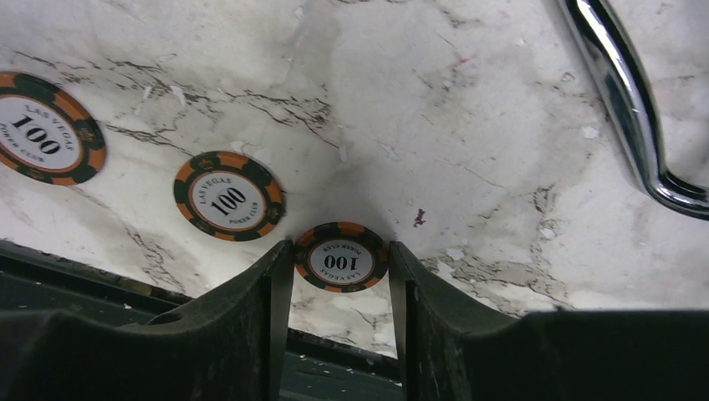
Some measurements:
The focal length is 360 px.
The distance between the lens and the surface at x=624, y=124 is 4.3 in.
The distance between the lens and the surface at x=533, y=134 is 4.7 in.
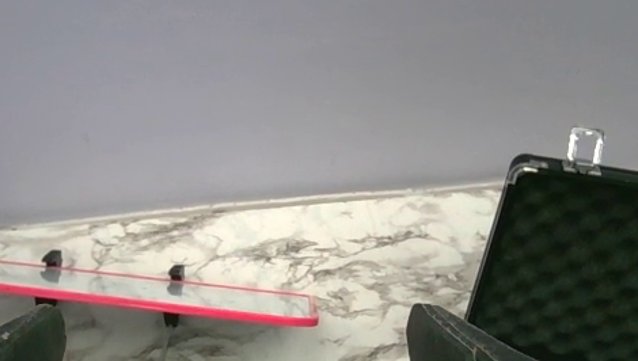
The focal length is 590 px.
The distance between the lens and the surface at x=559, y=244 is 21.1 in.
The distance between the lens and the surface at x=399, y=232 is 30.2 in.
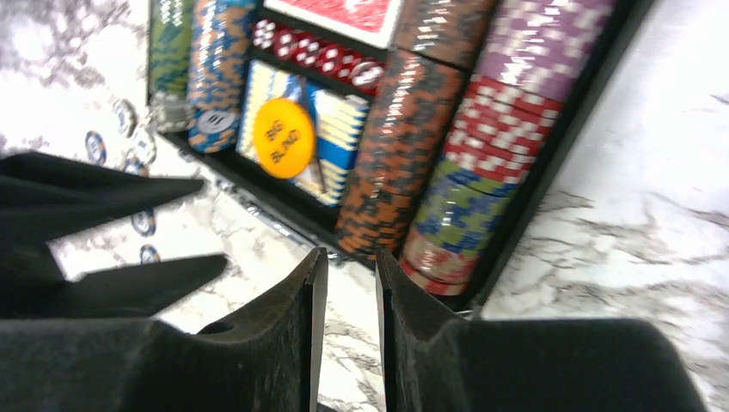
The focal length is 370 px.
The distance between the lens and the surface at x=640, y=252 is 7.2 in.
The distance between the lens and the surface at x=536, y=20 is 5.5 in.
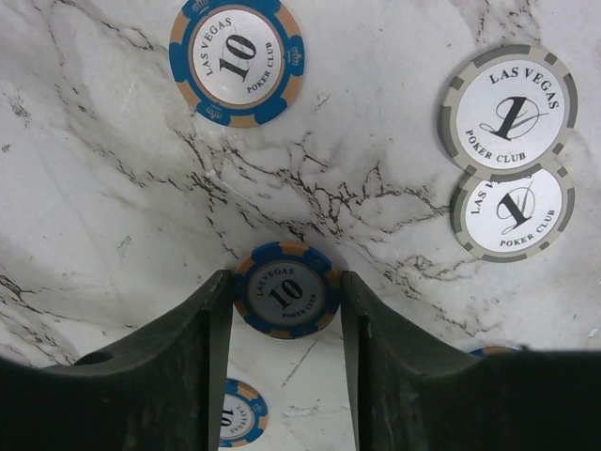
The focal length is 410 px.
The distance between the lens and the surface at x=556, y=372 is 1.3 in.
The distance between the lens and the surface at x=71, y=358 is 6.8 in.
